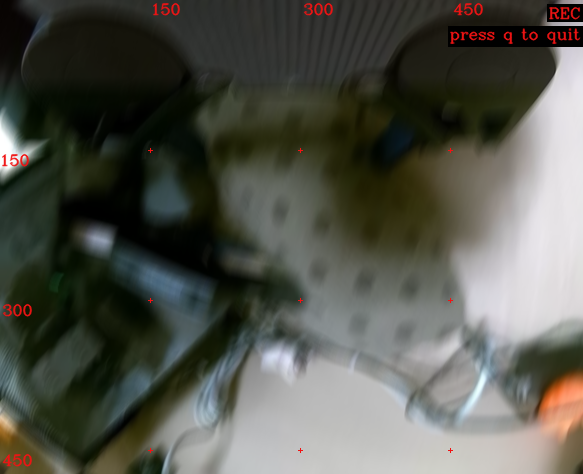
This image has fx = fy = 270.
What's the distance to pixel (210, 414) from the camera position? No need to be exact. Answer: 11 in
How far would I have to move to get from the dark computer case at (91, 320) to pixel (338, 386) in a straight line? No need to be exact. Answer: 12 in
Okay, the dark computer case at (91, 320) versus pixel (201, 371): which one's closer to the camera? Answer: the dark computer case at (91, 320)
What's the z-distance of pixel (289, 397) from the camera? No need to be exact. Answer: 12 in
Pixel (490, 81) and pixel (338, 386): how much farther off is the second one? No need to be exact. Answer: 9 in
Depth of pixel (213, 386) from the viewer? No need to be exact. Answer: 13 in
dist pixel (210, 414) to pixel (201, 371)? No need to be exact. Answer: 3 in
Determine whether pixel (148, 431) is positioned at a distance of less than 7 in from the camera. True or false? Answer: false
